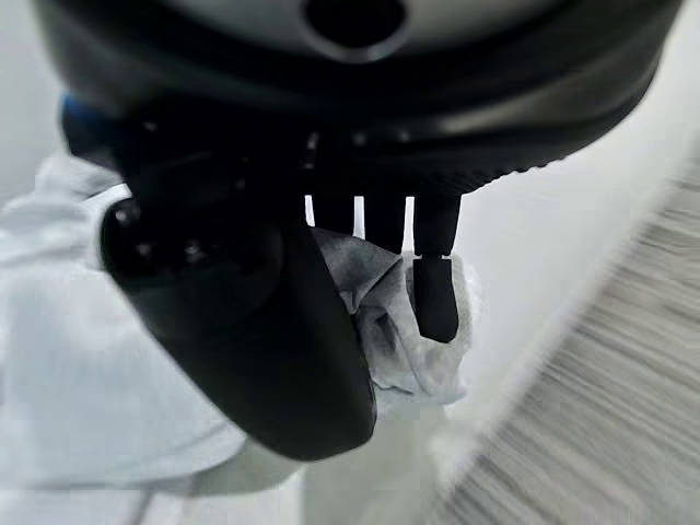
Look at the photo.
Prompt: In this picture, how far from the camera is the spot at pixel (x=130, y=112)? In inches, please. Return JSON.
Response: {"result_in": 2.1}

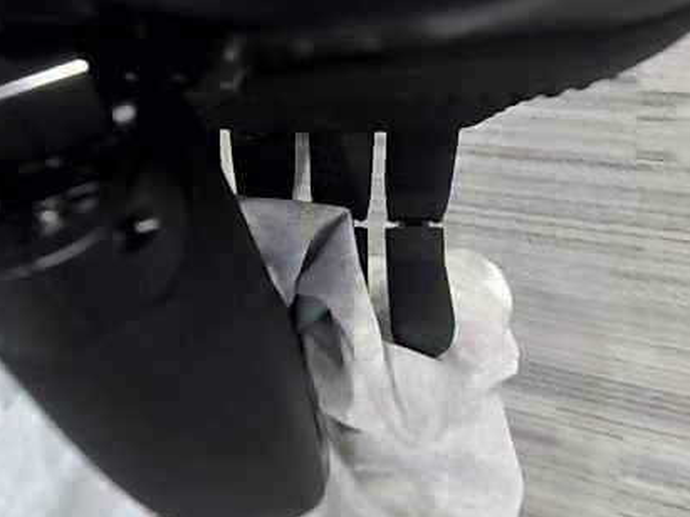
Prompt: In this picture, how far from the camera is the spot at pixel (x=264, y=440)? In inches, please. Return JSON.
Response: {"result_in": 3.5}

